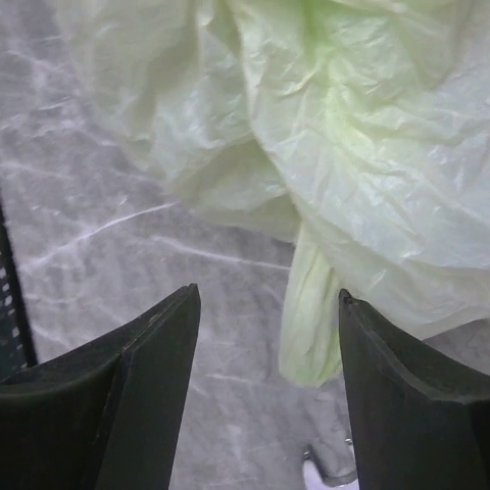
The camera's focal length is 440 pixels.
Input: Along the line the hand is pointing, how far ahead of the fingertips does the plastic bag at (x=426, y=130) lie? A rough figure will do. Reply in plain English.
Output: That'd be 3 centimeters.
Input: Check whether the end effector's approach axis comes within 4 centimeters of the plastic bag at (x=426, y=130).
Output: no
